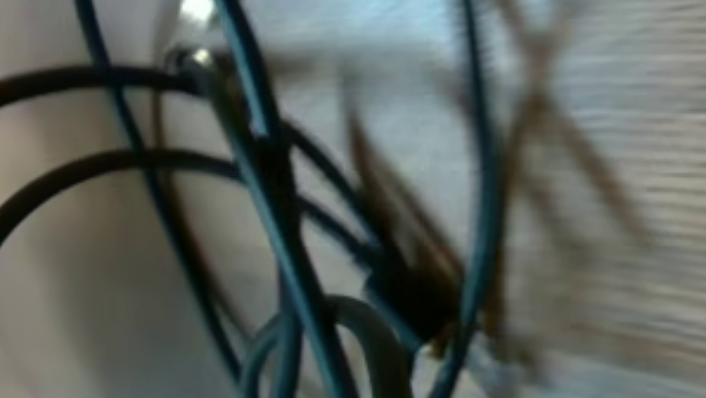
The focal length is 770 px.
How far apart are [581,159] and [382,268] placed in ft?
0.205

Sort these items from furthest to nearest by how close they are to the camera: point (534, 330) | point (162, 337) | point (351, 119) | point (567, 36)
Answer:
point (162, 337) > point (351, 119) > point (534, 330) > point (567, 36)

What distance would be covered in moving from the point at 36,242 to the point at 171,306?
0.091m

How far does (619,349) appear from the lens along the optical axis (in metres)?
0.169

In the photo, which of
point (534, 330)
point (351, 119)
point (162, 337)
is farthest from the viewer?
point (162, 337)

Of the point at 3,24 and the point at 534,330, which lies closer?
the point at 534,330

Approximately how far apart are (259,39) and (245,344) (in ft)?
0.328

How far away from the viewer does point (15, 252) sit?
0.351m

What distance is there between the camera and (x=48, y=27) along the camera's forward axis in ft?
0.966

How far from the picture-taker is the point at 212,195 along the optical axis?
25.2 cm

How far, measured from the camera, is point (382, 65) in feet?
0.644

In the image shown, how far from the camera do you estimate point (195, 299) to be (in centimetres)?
26.6

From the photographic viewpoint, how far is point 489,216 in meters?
0.183

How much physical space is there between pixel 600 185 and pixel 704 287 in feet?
0.099

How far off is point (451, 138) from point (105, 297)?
0.589 feet

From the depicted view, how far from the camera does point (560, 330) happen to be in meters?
0.178

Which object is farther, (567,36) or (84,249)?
(84,249)

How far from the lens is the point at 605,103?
15.9 cm

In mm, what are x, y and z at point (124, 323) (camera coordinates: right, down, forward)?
(-88, 48, 304)

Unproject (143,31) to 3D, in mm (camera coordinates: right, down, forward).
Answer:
(-68, -54, 258)

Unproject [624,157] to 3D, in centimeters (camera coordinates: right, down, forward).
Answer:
(5.8, -0.9, 15.9)

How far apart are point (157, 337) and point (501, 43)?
7.10 inches
